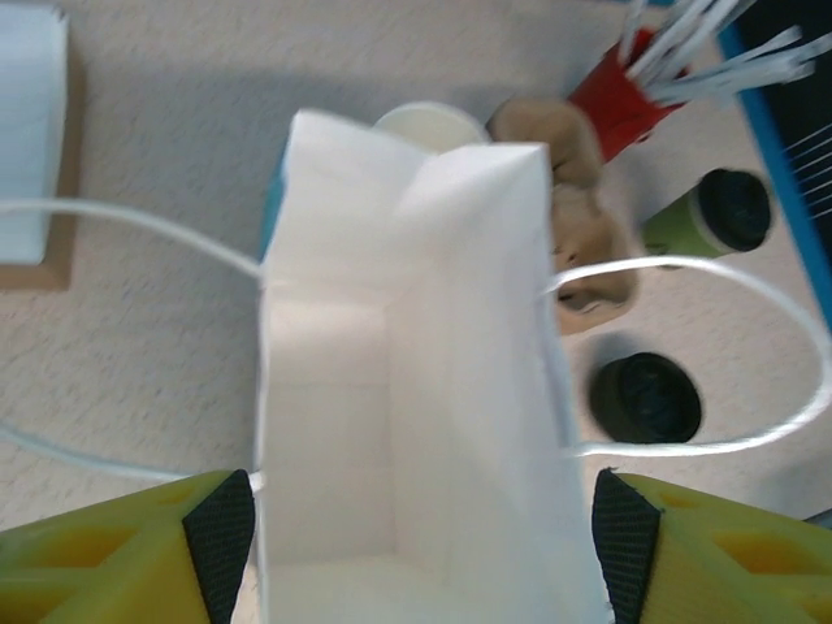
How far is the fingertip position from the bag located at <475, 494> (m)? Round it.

roughly 0.20m

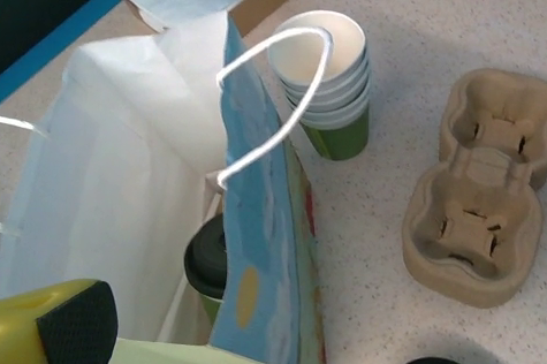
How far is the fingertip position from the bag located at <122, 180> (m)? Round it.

roughly 0.31m

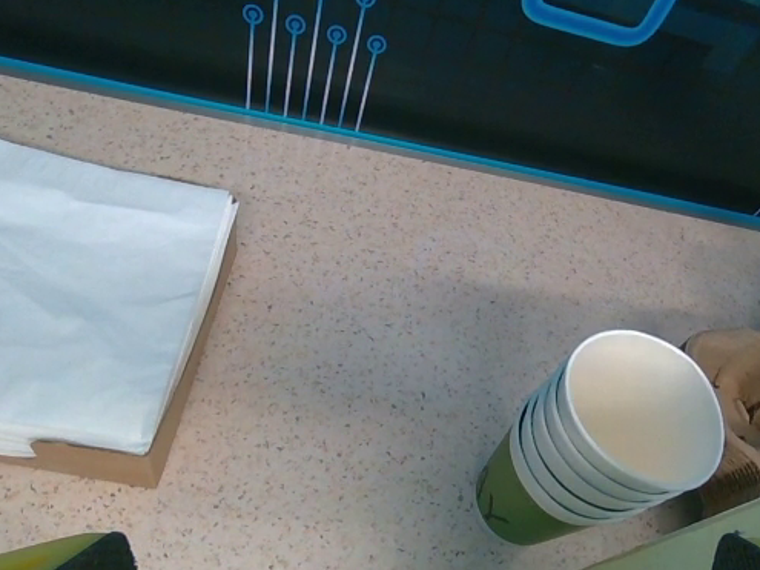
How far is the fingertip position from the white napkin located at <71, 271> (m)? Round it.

roughly 0.36m

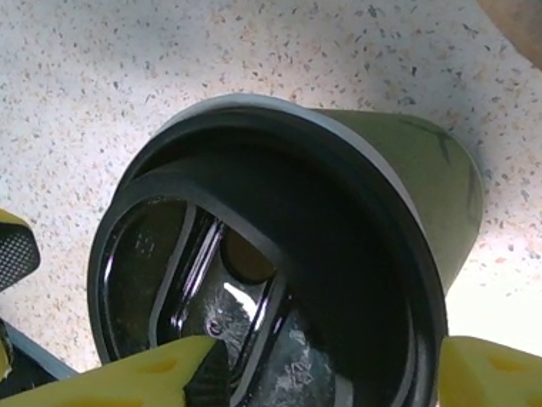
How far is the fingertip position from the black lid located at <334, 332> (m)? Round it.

roughly 0.01m

